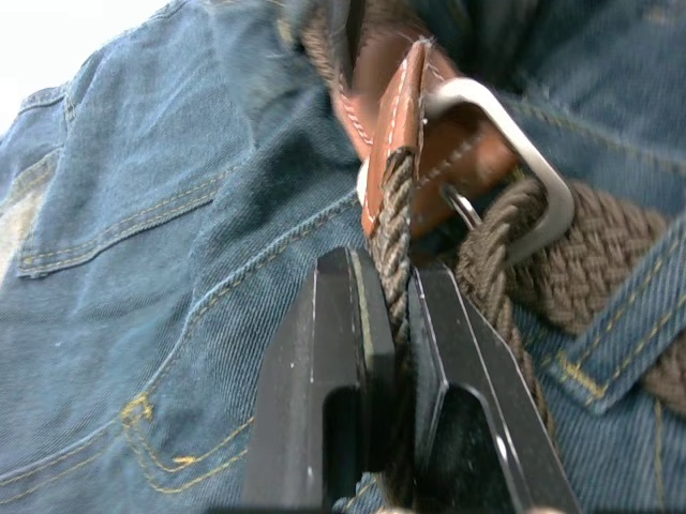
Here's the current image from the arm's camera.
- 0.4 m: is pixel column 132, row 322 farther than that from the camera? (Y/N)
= N.
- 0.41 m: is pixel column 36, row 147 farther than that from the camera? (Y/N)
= N.
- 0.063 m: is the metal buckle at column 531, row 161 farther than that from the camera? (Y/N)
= Y.
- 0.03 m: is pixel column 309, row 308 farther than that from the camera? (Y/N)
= Y.
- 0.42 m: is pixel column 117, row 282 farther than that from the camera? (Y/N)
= N.
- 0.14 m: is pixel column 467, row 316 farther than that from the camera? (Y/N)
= N.
